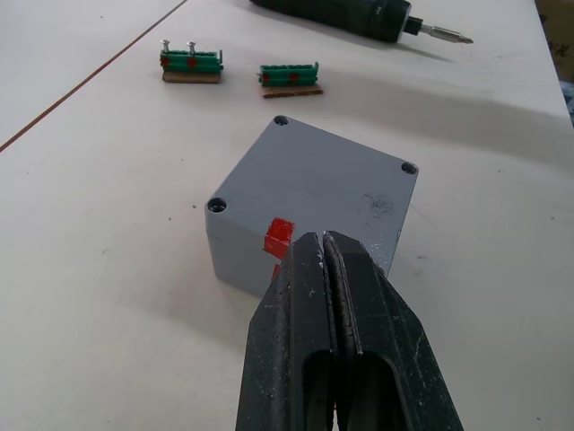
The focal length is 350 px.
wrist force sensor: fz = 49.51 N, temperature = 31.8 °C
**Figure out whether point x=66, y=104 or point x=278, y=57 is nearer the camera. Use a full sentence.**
For point x=278, y=57 versus point x=66, y=104, closer to the camera is point x=66, y=104.

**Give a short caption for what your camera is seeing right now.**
Gripper over a grey box

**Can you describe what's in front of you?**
A dark gripper is over a grey box with a red mark on a pale work surface, with two small green parts and a dark screwdriver-like tool further back.

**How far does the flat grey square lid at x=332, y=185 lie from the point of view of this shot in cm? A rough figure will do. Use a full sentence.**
From where the picture was taken, the flat grey square lid at x=332, y=185 is about 16 centimeters away.

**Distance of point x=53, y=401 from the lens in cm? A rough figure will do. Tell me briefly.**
The scene depth at point x=53, y=401 is 14 centimeters.

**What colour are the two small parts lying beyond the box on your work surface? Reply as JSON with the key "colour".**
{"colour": "green"}

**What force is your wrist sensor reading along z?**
My wrist sensor reads 49.51 N along z.

